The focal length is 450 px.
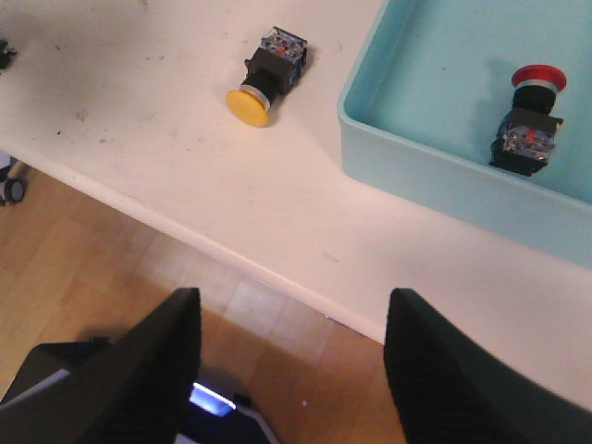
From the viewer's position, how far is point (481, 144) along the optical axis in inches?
14.80

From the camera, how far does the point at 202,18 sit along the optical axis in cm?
42.0

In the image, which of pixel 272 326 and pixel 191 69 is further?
pixel 272 326

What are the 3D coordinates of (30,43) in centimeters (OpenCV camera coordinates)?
(-23.7, -15.2, 41.5)

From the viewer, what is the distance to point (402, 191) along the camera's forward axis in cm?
35.0

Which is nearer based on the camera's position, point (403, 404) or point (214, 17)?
point (403, 404)

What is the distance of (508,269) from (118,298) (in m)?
1.000

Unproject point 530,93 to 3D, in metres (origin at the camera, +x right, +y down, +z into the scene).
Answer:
(0.183, -0.090, 0.354)

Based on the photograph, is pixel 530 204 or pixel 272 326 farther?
pixel 272 326

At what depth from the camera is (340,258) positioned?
0.352 meters

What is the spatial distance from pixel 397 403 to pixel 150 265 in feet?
3.708

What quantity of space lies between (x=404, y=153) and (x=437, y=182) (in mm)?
40

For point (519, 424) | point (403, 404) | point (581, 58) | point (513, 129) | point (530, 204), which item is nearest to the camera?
point (519, 424)

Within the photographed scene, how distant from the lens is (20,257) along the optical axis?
3.812 feet

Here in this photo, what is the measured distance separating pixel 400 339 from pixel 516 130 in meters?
0.302

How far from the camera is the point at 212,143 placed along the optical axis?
38.3 centimetres

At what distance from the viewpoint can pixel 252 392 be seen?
107.8 centimetres

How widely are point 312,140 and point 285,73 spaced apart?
0.058 meters

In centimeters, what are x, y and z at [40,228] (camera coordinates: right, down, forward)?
(-65.2, 4.5, 118.4)

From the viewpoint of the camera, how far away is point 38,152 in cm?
38.3

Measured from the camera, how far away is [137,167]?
0.378m

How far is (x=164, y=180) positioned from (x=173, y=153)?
0.025 metres

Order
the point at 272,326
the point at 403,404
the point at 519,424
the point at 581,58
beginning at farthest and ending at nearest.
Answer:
the point at 272,326 > the point at 581,58 > the point at 403,404 > the point at 519,424
